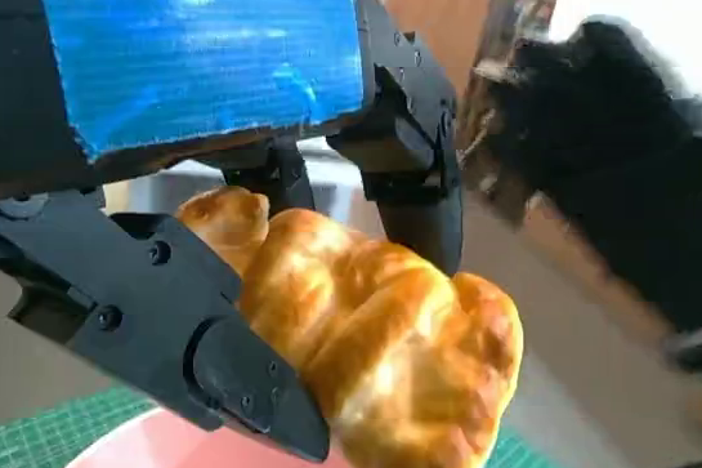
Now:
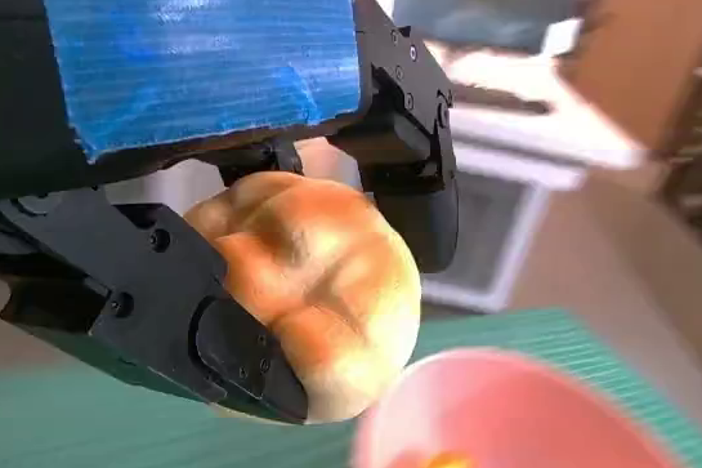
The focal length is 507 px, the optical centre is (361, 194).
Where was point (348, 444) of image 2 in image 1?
out of view
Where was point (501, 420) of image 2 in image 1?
[251, 461]
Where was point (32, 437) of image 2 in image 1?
out of view
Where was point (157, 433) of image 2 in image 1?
out of view
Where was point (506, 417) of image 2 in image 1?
[256, 455]
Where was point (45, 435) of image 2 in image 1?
out of view
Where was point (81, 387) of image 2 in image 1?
out of view
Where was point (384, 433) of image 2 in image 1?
out of view
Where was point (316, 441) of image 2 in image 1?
out of view
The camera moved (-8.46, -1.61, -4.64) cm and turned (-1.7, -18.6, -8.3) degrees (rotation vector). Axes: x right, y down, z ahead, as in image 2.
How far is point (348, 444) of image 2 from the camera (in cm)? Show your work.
In image 1: out of view, so can't triangulate
Depth ≈ 37.1 cm
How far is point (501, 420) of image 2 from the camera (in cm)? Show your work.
In image 1: (251, 461)
Lens distortion: small
Corrected for the turn = (251, 461) rotated by (1.7, 18.6, 8.3) degrees = (383, 429)
Parallax in x = 383 - 501 = -118 px
Pixels from centre = 383 - 361 = 22 px
Depth = (focal length · move right - pixels from centre · move ahead) / parallax = (507 · (-8.46) - 22 · (-4.64)) / (-118) = (-4289.22 - (-102.08)) / (-118) = -4187.14 / (-118) = 35.5 cm
